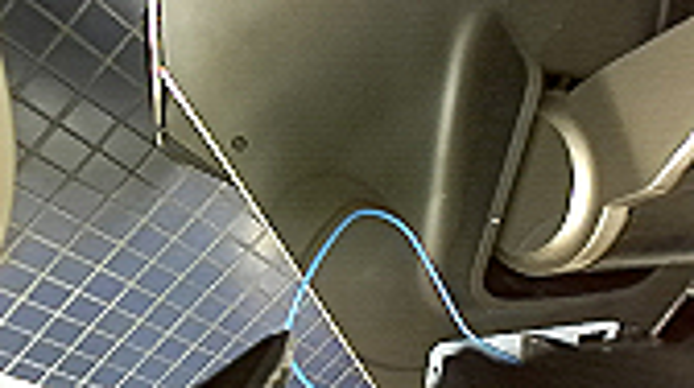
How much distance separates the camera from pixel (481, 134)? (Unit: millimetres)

253 mm from the camera.

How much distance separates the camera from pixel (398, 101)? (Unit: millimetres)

255 mm from the camera.

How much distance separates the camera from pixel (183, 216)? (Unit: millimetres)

563 mm from the camera.

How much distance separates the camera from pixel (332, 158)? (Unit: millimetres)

254 mm from the camera.

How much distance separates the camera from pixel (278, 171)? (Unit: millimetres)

247 mm from the camera.

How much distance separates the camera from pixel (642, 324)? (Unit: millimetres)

408 mm from the camera.

